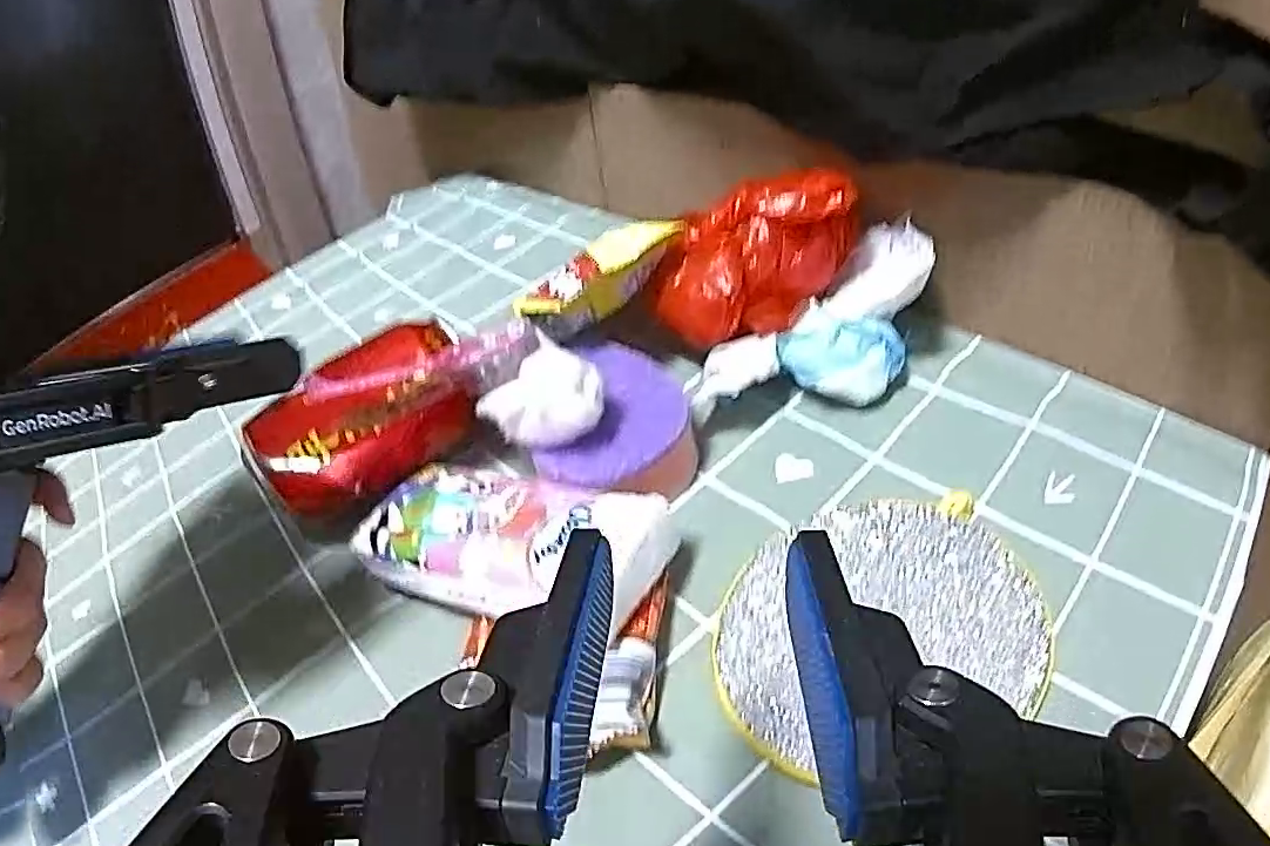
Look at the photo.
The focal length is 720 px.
[INFO] required jaw opening for the red plastic bag located at column 769, row 248 (m): 0.097
[INFO] range to the yellow snack packet located at column 606, row 273 (m): 0.307
[INFO] camera depth of the red plastic bag located at column 769, row 248 (m): 0.313
